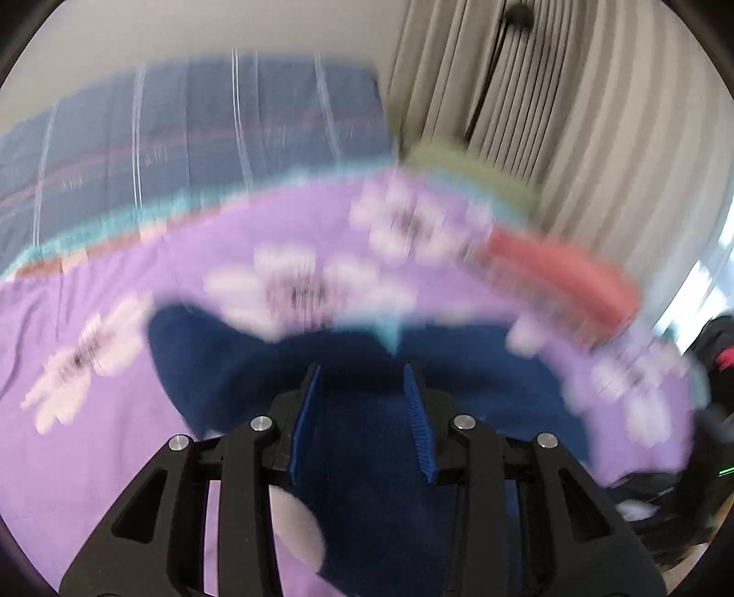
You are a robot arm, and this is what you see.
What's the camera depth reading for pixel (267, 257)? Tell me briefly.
It's 14.9 inches away.
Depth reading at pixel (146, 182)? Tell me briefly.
About 19.3 inches from the camera.
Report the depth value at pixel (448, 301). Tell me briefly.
14.4 inches.
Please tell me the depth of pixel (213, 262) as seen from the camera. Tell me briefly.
14.2 inches.
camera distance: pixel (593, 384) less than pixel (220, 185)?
yes
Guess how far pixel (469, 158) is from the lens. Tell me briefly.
36.6 inches from the camera.
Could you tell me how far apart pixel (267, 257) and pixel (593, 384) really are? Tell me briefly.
I'd say 18.2 inches.
